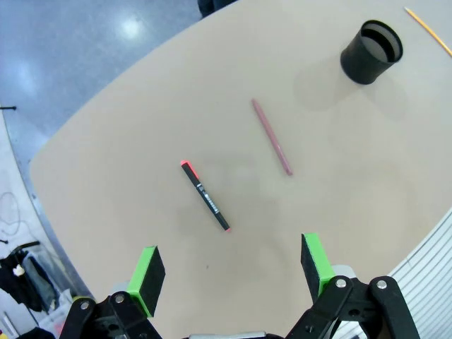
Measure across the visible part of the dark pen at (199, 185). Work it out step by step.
Real span ≈ 13.3 cm
Endpoints: (183, 161), (228, 229)
Span in pixels = √((228 − 183)² + (229 − 161)²) = 82 px
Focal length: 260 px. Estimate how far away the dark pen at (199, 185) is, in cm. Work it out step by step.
Depth = focal length × real span ÷ span in pixels = 260 × 13.3 ÷ 82 = 42.2 cm
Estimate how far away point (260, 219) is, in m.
0.414
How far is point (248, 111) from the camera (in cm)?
42.2
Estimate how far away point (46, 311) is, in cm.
124.4
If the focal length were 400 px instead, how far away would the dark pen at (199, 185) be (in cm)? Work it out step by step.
Depth = focal length × real span ÷ span in pixels = 400 × 13.3 ÷ 82 = 64.9 cm
